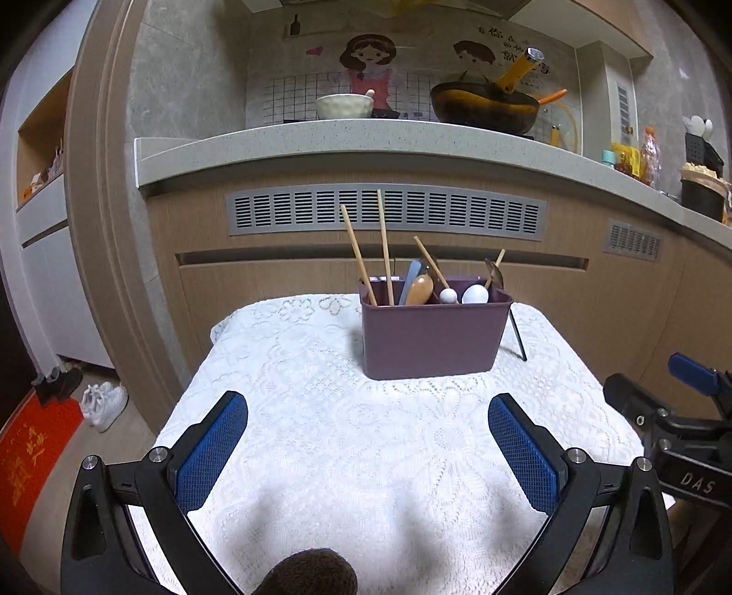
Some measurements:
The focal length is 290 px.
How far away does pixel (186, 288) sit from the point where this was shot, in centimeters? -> I'd say 52.2 cm.
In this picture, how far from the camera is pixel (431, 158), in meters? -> It's 0.422 m away.
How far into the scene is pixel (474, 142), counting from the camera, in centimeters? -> About 38.6 cm.
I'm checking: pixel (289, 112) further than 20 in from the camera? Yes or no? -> yes
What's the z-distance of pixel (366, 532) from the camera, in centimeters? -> Its depth is about 17.3 cm.
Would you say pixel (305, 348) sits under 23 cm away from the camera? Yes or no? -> no
